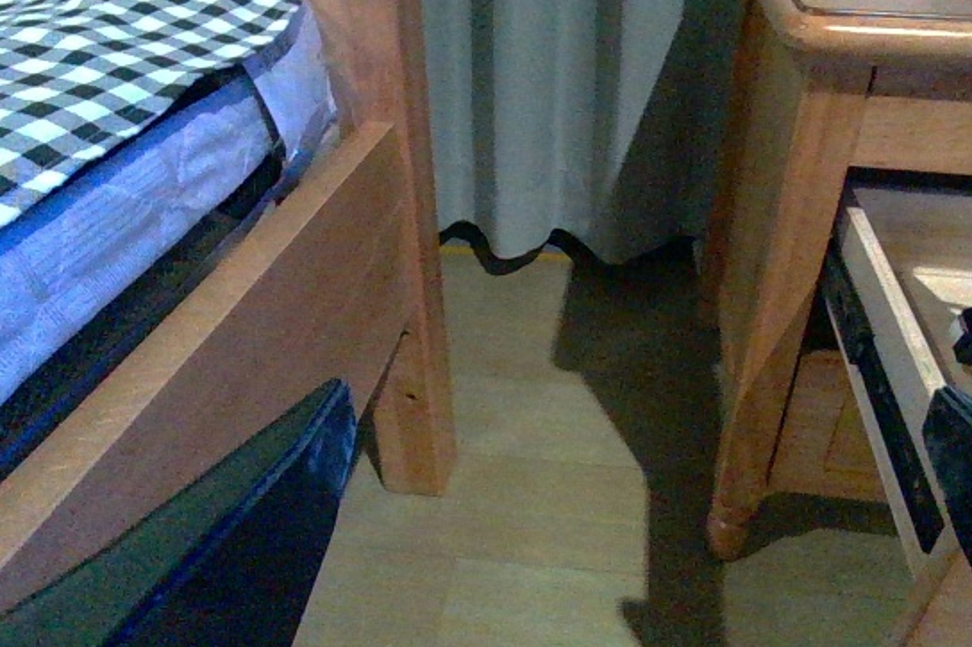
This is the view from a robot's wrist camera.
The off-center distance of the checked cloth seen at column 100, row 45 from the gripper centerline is 217 mm to the left.
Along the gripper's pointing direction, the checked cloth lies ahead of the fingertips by 242 mm.
